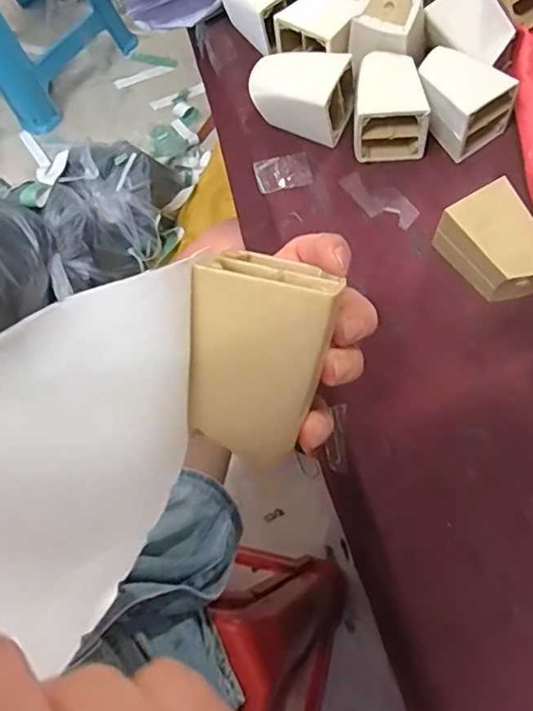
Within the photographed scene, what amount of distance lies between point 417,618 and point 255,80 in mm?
406

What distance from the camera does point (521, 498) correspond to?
0.368m

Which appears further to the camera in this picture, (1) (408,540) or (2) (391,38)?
(2) (391,38)

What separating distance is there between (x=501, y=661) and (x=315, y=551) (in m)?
0.704

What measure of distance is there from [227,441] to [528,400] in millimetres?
246

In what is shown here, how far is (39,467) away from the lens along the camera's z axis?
0.175 metres

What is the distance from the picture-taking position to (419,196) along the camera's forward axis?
44.3 cm

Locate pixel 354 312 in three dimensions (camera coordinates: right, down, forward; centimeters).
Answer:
(4.0, -2.0, 25.4)

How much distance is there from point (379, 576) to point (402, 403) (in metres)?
0.110

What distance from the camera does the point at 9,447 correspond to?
168 millimetres

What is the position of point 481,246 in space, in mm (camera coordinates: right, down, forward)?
(148, -75, 374)

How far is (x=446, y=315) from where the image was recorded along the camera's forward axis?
414mm

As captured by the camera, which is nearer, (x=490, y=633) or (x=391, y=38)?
(x=490, y=633)

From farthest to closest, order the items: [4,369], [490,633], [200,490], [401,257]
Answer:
[200,490] > [401,257] > [490,633] > [4,369]

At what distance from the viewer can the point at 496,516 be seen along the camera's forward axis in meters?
0.369

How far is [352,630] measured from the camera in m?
0.996

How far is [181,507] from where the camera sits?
1.554 feet

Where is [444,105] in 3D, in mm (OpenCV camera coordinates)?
(136, -191, 402)

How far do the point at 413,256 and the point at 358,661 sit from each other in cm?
81.1

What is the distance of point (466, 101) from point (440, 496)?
0.282 meters

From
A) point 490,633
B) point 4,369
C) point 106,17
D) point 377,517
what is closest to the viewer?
point 4,369

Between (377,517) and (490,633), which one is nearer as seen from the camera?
(490,633)

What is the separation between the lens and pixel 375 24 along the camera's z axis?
0.422 m
